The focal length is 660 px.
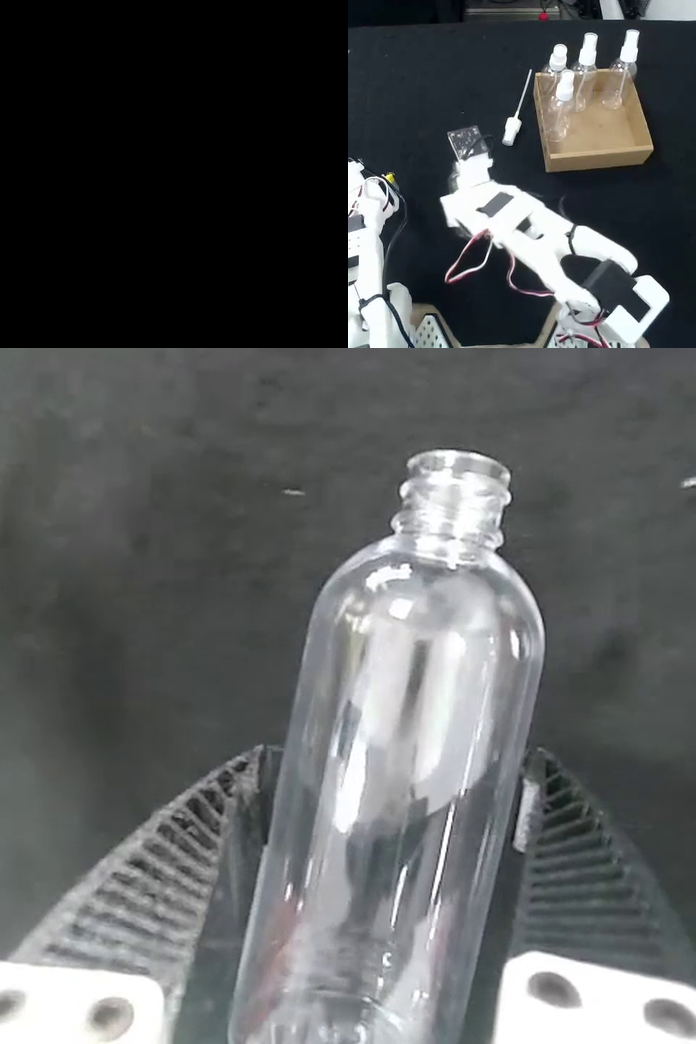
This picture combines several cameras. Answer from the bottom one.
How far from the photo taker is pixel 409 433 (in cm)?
13.6

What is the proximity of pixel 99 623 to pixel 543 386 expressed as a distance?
109 mm

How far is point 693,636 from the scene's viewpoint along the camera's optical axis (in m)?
0.124

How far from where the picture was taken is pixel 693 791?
12.3cm

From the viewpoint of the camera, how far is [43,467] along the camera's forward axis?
0.157m

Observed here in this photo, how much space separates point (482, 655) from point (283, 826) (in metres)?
0.044

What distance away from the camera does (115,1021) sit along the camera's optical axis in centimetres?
7.4

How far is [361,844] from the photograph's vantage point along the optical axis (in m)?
0.108

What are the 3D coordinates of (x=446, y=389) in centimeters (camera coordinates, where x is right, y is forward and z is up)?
(2.0, 13.4, 6.2)

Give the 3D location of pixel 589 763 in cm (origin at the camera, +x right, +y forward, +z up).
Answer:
(4.6, 12.8, -1.3)

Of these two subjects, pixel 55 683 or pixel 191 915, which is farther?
pixel 55 683

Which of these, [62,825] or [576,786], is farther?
[62,825]

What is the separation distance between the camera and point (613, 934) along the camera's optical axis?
0.086 meters

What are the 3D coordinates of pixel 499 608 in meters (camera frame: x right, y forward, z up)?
(0.025, 0.109, 0.014)

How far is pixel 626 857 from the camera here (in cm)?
9.8

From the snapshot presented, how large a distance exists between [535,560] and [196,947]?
0.093 meters

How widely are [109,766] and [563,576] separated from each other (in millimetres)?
108

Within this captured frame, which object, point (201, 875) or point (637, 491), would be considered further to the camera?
point (637, 491)

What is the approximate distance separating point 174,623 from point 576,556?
0.087 m

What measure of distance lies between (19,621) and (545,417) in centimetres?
12.7

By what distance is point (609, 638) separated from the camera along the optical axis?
5.00 inches
